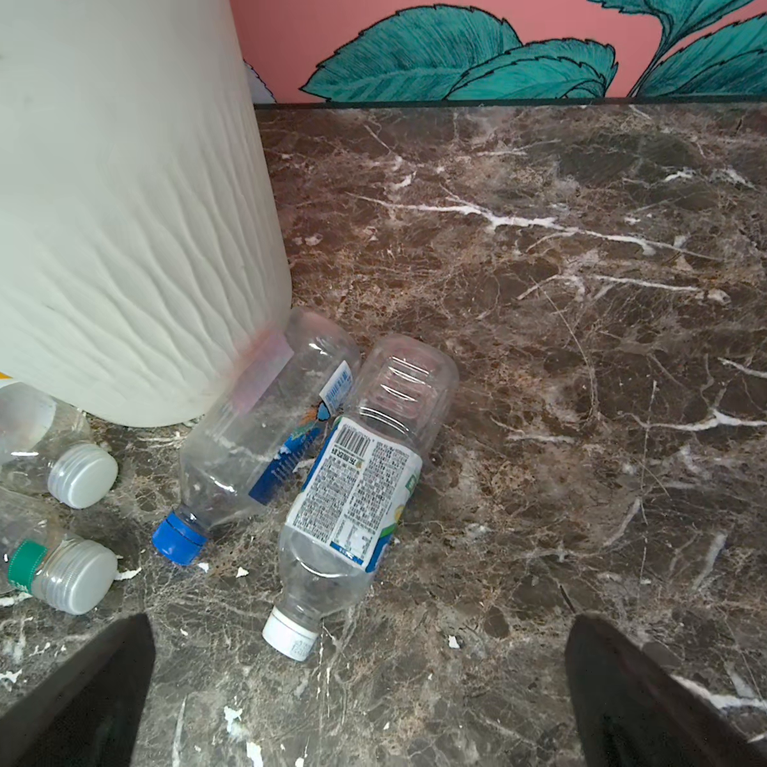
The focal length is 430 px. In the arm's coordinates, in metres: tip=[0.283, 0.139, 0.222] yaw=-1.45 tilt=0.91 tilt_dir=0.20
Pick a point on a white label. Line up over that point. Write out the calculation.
White label: pixel (350, 502)
Where the gripper would land: (387, 624)
Error right in the image ≈ -0.017 m
Error up in the image ≈ 0.060 m
Image right, in the arm's axes = (cos(yaw), sin(yaw)) = (cos(-1.45), sin(-1.45)) = (0.121, -0.993)
Image up, in the arm's axes = (-sin(yaw), cos(yaw)) = (0.993, 0.121)
Move = error right * image right + error up * image up = -0.017 * (0.121, -0.993) + 0.060 * (0.993, 0.121) = (0.058, 0.024) m
Target = tip + move = (0.283, 0.139) + (0.058, 0.024) = (0.341, 0.163) m
Length of the move = sqrt(0.058^2 + 0.024^2) = 0.063 m
Lined up already (within 0.02 m)? 0.063 >= 0.02, so no
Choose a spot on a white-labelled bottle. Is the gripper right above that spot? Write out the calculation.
White-labelled bottle: pixel (5, 424)
Where the gripper would land: (387, 624)
Error right in the image ≈ -0.254 m
Error up in the image ≈ 0.117 m
Image right, in the arm's axes = (cos(yaw), sin(yaw)) = (cos(-1.45), sin(-1.45)) = (0.121, -0.993)
Image up, in the arm's axes = (-sin(yaw), cos(yaw)) = (0.993, 0.121)
Move = error right * image right + error up * image up = -0.254 * (0.121, -0.993) + 0.117 * (0.993, 0.121) = (0.085, 0.266) m
Target = tip + move = (0.283, 0.139) + (0.085, 0.266) = (0.368, 0.405) m
Length of the move = sqrt(0.085^2 + 0.266^2) = 0.279 m
Lined up (within 0.02 m)? 0.279 >= 0.02, so no
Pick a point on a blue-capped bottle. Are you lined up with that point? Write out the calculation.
Blue-capped bottle: pixel (261, 429)
Where the gripper would land: (387, 624)
Error right in the image ≈ -0.075 m
Error up in the image ≈ 0.107 m
Image right, in the arm's axes = (cos(yaw), sin(yaw)) = (cos(-1.45), sin(-1.45)) = (0.121, -0.993)
Image up, in the arm's axes = (-sin(yaw), cos(yaw)) = (0.993, 0.121)
Move = error right * image right + error up * image up = -0.075 * (0.121, -0.993) + 0.107 * (0.993, 0.121) = (0.097, 0.087) m
Target = tip + move = (0.283, 0.139) + (0.097, 0.087) = (0.380, 0.226) m
Length of the move = sqrt(0.097^2 + 0.087^2) = 0.130 m
Lined up (within 0.02 m)? 0.130 >= 0.02, so no
